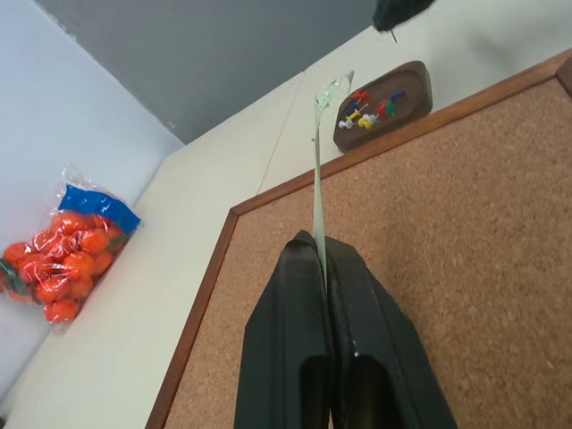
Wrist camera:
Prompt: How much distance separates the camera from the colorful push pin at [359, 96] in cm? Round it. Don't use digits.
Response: Thirty-five centimetres

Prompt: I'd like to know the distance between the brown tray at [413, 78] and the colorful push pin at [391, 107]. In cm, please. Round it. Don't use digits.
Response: Four centimetres

